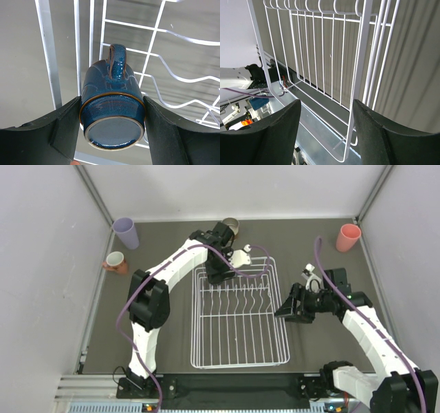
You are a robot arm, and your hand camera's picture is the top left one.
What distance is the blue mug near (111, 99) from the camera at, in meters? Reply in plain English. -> From where the picture was taken, the blue mug near (111, 99) is about 0.108 meters away.
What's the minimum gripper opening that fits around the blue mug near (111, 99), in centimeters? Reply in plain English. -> The blue mug near (111, 99) is approximately 5.6 centimeters in width.
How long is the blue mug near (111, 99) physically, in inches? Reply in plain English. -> Taking its longest dimension, the blue mug near (111, 99) measures about 3.6 inches.
